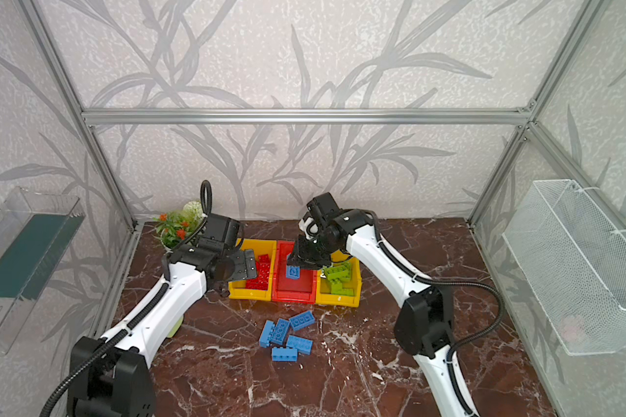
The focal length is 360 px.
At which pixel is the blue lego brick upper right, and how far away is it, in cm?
(300, 321), 96.6 cm
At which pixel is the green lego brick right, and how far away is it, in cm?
(338, 288), 102.8 cm
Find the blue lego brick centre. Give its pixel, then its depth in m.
(304, 345), 0.932 m
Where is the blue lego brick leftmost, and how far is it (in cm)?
(268, 325), 95.2 cm
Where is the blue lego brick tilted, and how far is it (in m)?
(277, 334), 0.944 m
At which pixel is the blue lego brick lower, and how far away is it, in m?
(284, 354), 0.906 m
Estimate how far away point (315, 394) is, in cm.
86.5
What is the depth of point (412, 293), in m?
0.620
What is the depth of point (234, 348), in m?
0.939
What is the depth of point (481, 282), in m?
1.075
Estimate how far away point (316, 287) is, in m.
0.985
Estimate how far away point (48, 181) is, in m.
0.867
